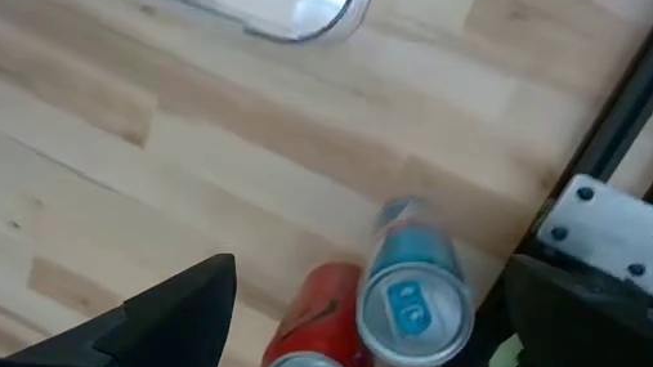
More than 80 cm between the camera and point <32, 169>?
No
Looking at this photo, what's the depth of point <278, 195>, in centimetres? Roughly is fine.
Approx. 33 cm
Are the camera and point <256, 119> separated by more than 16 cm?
Yes
